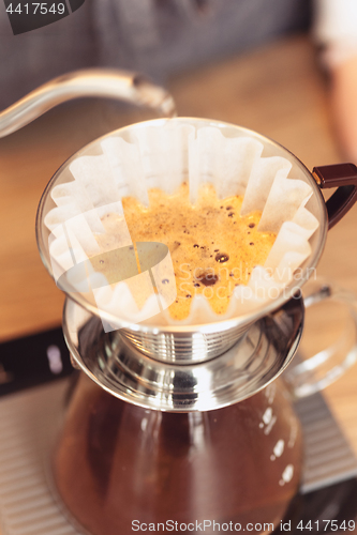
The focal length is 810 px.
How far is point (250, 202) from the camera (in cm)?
33.3
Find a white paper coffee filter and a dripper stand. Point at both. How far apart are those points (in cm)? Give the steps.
White paper coffee filter: at (167, 173), depth: about 34.3 cm
Dripper stand: at (183, 377), depth: about 32.7 cm
Difference in the image plane: about 8.4 cm
Depth difference = 34.3 - 32.7 = 1.6 cm
Straight-line distance = sqrt(difference in the image plane^2 + depth difference^2) = sqrt(8.4^2 + 1.6^2) = 8.6 cm
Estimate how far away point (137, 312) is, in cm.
27.9
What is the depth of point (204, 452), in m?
0.343
